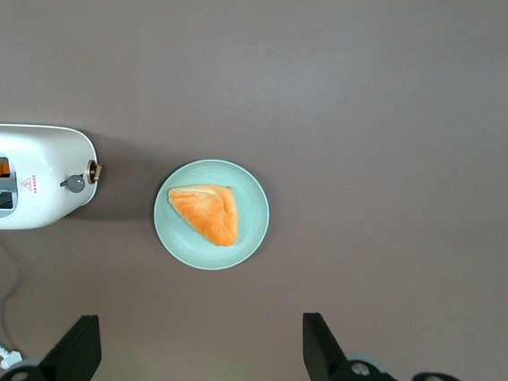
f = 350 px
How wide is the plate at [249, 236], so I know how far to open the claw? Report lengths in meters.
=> 0.200 meters
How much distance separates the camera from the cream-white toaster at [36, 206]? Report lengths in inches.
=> 17.4 inches
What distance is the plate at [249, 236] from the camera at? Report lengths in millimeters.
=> 612 millimeters
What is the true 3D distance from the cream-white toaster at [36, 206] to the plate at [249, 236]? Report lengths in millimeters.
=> 339 millimeters
